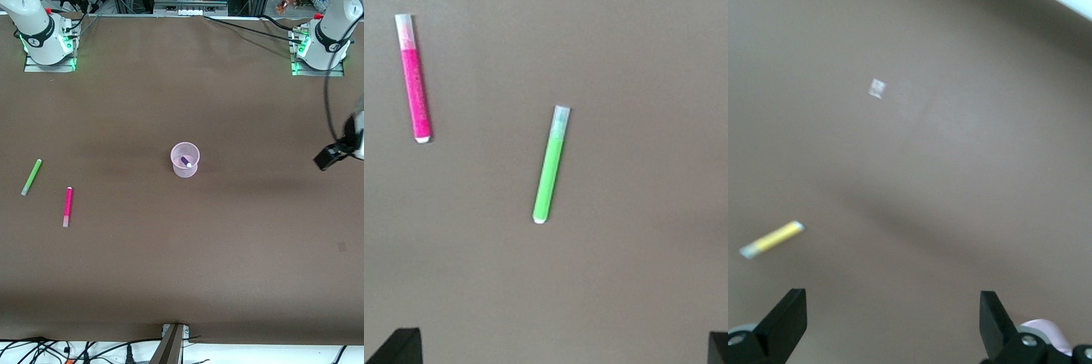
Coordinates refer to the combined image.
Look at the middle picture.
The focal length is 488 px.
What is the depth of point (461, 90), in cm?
51.7
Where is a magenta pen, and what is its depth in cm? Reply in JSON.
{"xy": [413, 80], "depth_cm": 50.4}
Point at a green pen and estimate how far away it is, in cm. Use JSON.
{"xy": [551, 166], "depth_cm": 52.7}
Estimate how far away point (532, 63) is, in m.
0.511
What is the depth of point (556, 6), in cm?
49.8
